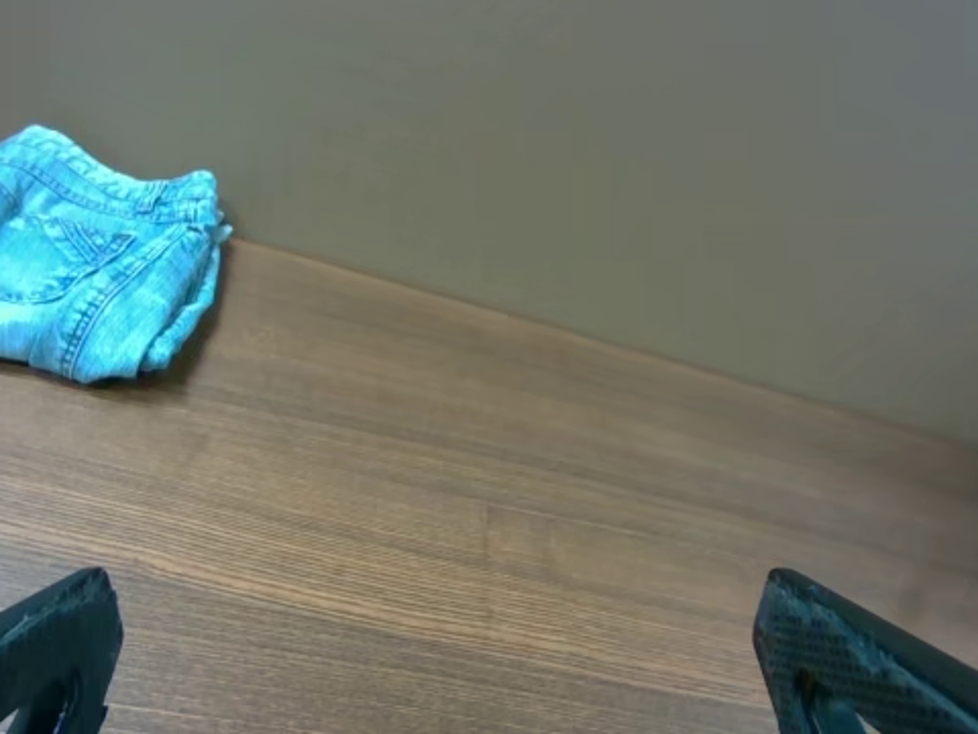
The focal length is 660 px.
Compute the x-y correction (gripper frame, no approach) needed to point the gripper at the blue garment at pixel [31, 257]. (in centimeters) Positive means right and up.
-26.4, -4.9
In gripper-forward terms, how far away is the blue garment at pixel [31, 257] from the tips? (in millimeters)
336
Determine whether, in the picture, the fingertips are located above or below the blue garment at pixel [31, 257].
below
